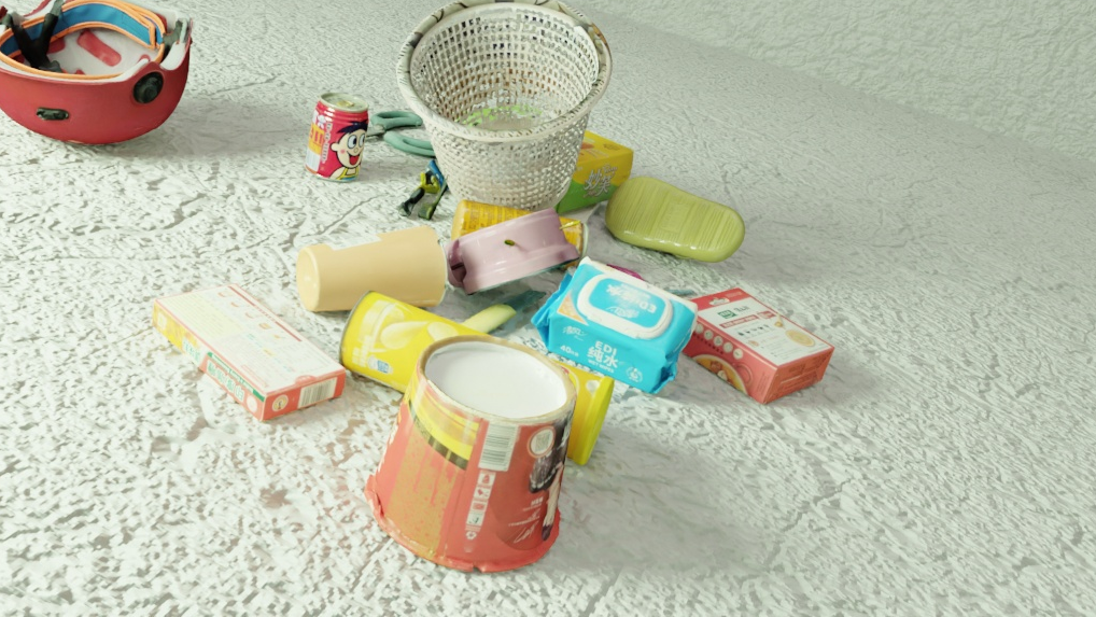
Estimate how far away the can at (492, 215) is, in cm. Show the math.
Edge pixels: (453, 218), (586, 239)
Physical size across the view ≈ 15.0 cm
Size in the image = √((586 - 453)² + (239 - 218)²) = 135 px
Focal length ≈ 990 px
Distance = focal length × physical size / size in the image = 990 × 15.0 / 135 = 110.0 cm
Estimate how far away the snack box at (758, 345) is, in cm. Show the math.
Edge pixels: (691, 299), (821, 379)
Physical size across the view ≈ 15.4 cm
Size in the image = √((821 - 691)² + (379 - 299)²) = 153 px
Distance = focal length × physical size / size in the image = 990 × 15.4 / 153 = 99.6 cm
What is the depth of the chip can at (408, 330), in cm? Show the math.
Edge pixels: (347, 321), (602, 424)
Physical size across the view ≈ 21.9 cm
Size in the image = √((602 - 347)² + (424 - 321)²) = 275 px
Distance = focal length × physical size / size in the image = 990 × 21.9 / 275 = 78.8 cm
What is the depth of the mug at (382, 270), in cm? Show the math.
Edge pixels: (295, 272), (446, 265)
Physical size across the view ≈ 13.9 cm
Size in the image = √((446 - 295)² + (272 - 265)²) = 151 px
Distance = focal length × physical size / size in the image = 990 × 13.9 / 151 = 91.1 cm
